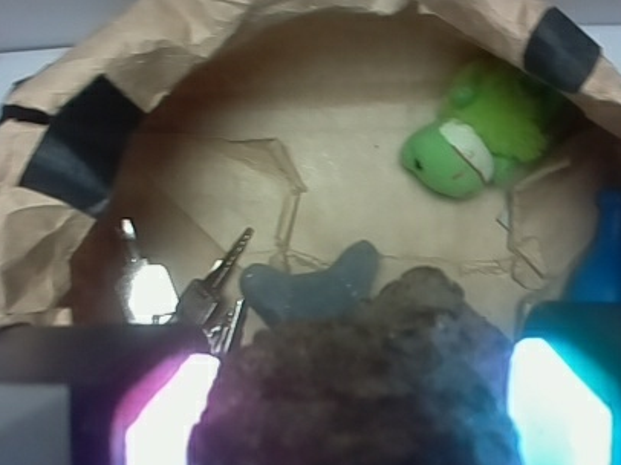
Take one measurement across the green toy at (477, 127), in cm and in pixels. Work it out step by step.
Actual size ≈ 4.3 cm
Opposite edges: (443, 102), (525, 164)
Apparent size = √((525 - 443)² + (164 - 102)²) = 103 px
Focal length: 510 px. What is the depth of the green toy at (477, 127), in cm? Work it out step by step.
Distance from the camera = focal length × actual size / apparent size = 510 × 4.3 / 103 = 21.3 cm
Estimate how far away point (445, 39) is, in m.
0.212
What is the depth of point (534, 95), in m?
0.200
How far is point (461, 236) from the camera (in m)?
0.231
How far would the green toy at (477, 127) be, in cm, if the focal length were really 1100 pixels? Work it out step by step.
Distance from the camera = focal length × actual size / apparent size = 1100 × 4.3 / 103 = 45.9 cm
